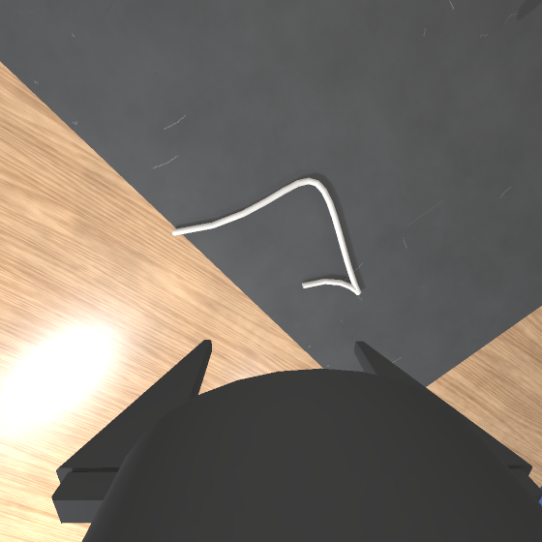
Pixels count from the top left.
> What's the distance to the spot at (489,27) from the camera position?
23.4 centimetres
> Of the two, the spot at (449,59) and the spot at (447,267), which is closest to the camera?
the spot at (449,59)
> Is the spot at (313,291) more remote from the camera than the spot at (169,166)? (Y/N)
Y
> Tell me how far into the scene the spot at (75,137) sits, measured from the camera.
23.8 centimetres
> Is the spot at (215,91) out past 10 centimetres from the camera? (Y/N)
Y
> In three-dimensional space, how far apart are the spot at (313,291) and the spot at (449,59)?
26.3 centimetres
